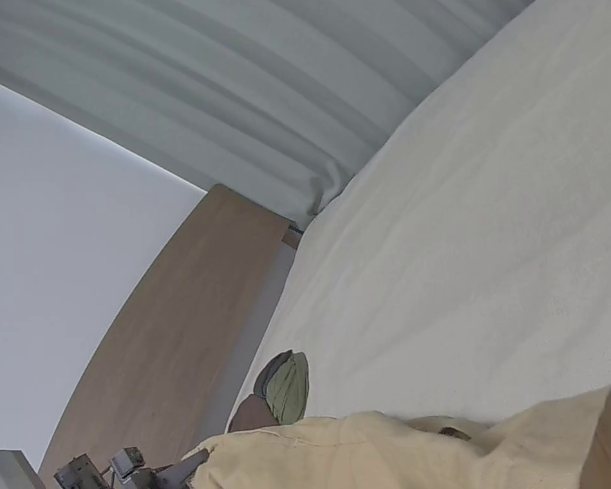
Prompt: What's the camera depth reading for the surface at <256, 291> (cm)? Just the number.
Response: 133.8

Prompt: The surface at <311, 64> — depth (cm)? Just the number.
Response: 112.2

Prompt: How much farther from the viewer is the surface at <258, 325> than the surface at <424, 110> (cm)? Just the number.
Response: 29.6

